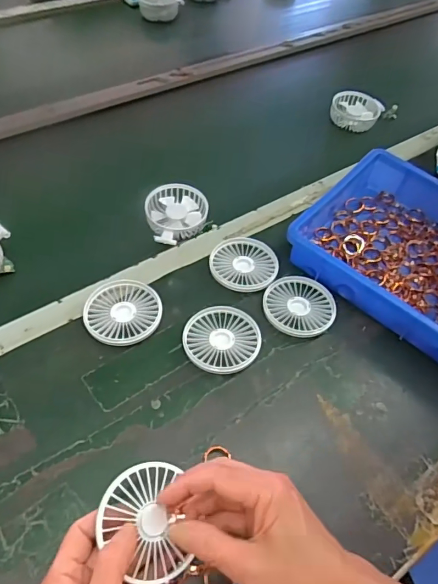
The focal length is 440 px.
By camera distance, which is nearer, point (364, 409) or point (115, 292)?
point (364, 409)

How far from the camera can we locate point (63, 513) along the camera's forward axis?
0.400 m

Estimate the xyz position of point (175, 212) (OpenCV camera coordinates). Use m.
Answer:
(-0.063, -0.115, 0.636)

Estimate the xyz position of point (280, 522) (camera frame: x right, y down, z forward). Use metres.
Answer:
(0.042, 0.155, 0.294)

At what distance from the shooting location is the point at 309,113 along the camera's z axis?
83.5cm

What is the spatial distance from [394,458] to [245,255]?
29.5 cm

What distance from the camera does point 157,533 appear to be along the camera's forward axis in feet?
1.133

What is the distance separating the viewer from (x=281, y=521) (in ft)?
0.965

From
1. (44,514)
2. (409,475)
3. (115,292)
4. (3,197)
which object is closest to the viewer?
(44,514)

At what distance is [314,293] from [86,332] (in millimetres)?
281

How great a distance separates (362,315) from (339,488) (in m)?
0.213

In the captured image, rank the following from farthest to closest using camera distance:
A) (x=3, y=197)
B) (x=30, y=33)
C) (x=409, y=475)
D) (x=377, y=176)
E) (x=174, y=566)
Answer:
1. (x=30, y=33)
2. (x=3, y=197)
3. (x=377, y=176)
4. (x=409, y=475)
5. (x=174, y=566)

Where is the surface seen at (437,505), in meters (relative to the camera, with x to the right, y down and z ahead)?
(0.217, 0.213, 0.435)

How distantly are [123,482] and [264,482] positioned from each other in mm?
123

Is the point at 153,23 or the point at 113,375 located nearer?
the point at 113,375

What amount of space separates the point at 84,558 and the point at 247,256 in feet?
1.239

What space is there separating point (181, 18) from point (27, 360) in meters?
0.927

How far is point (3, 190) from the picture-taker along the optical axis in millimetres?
781

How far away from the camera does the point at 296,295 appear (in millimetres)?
552

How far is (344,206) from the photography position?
2.123 feet

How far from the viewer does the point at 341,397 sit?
48.9 cm

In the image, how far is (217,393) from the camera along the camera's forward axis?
1.563ft

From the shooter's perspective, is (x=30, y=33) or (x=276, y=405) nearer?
(x=276, y=405)
